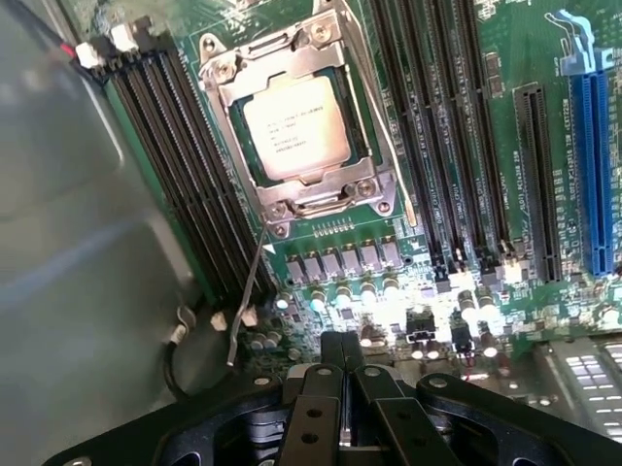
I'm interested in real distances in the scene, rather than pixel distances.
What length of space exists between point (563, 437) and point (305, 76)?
15.0 centimetres

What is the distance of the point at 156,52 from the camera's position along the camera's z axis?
0.171 meters

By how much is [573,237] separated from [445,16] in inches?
4.56

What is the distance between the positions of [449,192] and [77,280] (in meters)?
0.170

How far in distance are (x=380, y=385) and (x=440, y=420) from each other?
1.7 cm

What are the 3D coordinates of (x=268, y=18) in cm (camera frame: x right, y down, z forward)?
(-1.8, -9.4, 16.4)

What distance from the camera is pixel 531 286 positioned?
19.3 centimetres

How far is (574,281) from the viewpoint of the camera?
0.612 ft

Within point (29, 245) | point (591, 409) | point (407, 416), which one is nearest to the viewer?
point (407, 416)

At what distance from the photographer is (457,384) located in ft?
0.331

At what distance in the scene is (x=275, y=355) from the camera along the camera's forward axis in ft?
0.817

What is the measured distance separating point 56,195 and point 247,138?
8.7 centimetres

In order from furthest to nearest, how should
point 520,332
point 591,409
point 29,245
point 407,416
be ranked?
point 520,332 → point 591,409 → point 29,245 → point 407,416

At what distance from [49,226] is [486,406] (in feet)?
0.551

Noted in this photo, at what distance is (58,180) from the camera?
0.163 m

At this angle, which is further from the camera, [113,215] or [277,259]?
[277,259]

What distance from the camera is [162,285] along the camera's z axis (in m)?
0.214

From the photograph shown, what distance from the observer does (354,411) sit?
0.356 feet

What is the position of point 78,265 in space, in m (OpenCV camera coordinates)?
(-0.100, 0.012, 0.164)

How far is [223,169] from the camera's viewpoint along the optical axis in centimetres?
19.6

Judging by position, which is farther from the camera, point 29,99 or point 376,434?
point 29,99

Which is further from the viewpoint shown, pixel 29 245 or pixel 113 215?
pixel 113 215

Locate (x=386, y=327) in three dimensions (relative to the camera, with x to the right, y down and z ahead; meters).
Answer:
(0.044, 0.052, 0.221)
